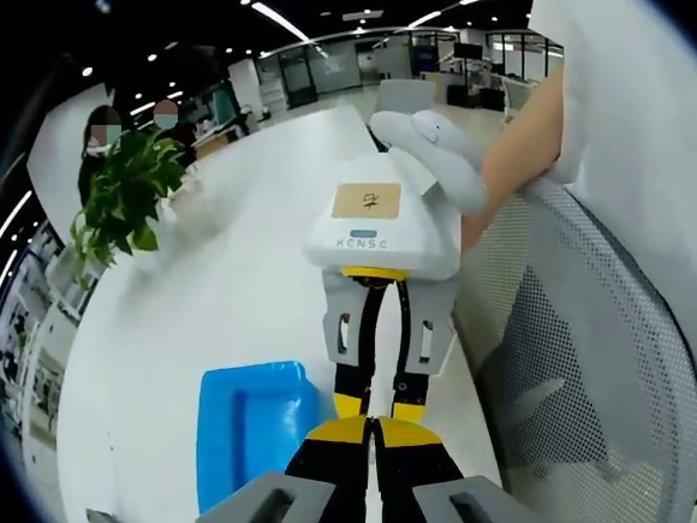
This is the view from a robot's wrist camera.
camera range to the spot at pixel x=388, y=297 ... 29.6 centimeters
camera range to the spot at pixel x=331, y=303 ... 16.0 centimeters
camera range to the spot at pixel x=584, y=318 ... 13.7 centimeters
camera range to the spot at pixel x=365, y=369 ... 15.4 centimeters
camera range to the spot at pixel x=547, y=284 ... 18.2 centimeters
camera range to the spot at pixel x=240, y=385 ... 23.1 centimeters
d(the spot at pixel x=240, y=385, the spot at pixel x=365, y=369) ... 16.1 centimeters
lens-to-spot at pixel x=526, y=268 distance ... 20.8 centimeters
